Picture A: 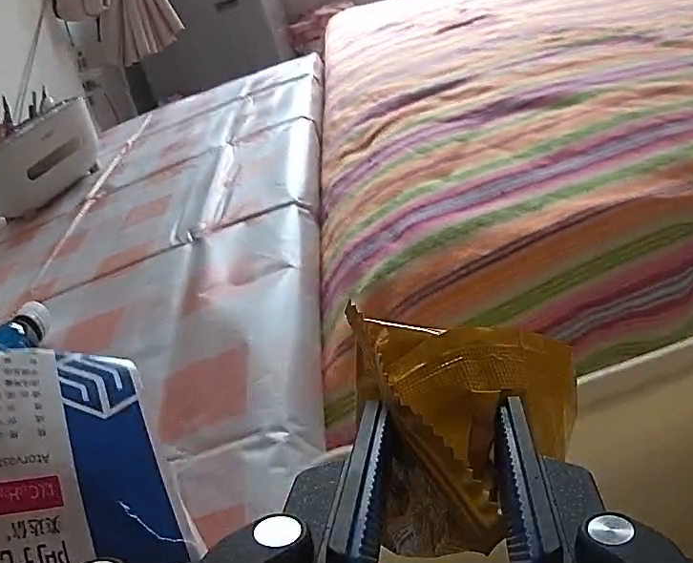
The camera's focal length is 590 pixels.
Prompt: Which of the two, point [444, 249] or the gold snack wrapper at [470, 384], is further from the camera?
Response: Point [444, 249]

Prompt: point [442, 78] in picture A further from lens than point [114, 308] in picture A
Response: Yes

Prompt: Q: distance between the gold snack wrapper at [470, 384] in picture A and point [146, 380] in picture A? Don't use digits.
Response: Eleven inches

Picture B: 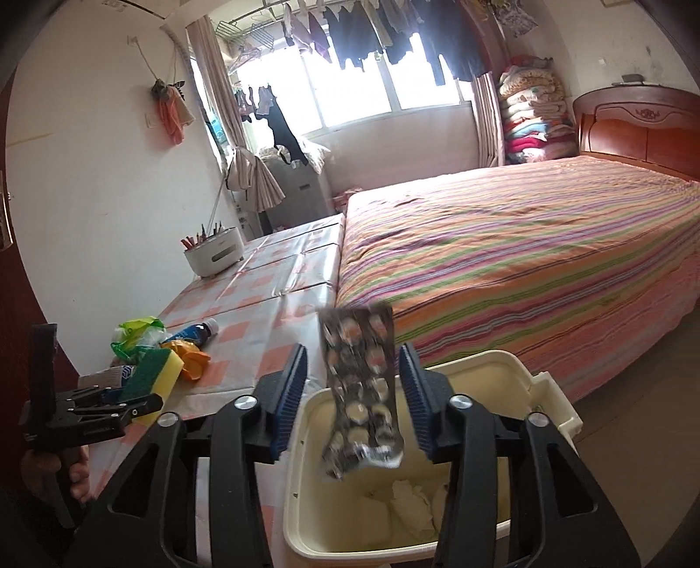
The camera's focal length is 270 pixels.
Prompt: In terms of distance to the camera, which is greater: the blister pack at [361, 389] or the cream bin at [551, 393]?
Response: The cream bin

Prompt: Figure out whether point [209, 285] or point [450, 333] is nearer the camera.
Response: Point [450, 333]

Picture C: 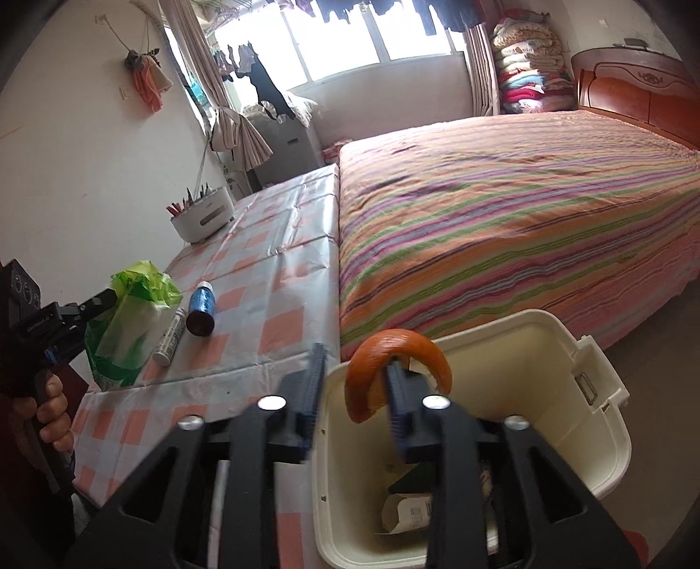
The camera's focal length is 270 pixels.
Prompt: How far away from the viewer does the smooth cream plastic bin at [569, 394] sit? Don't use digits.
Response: Six inches

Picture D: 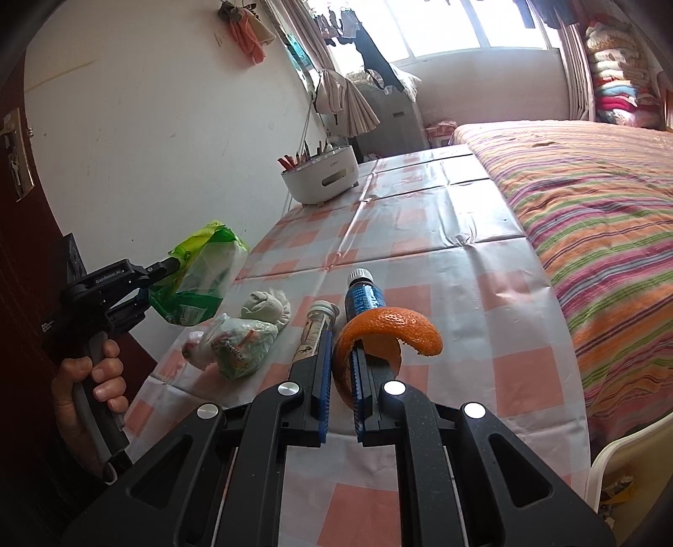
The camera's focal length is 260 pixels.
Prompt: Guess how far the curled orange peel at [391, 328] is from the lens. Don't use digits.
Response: Four inches

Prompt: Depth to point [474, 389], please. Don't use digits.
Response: Seven inches

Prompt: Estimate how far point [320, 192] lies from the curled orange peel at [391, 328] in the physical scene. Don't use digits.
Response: Twenty-four inches

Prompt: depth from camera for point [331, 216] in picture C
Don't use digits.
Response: Twenty-one inches

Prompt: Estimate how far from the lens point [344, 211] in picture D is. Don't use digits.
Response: Twenty-three inches

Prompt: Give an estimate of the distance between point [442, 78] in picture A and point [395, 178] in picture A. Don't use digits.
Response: Ten inches

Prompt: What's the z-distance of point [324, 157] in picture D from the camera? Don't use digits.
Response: Twenty-six inches

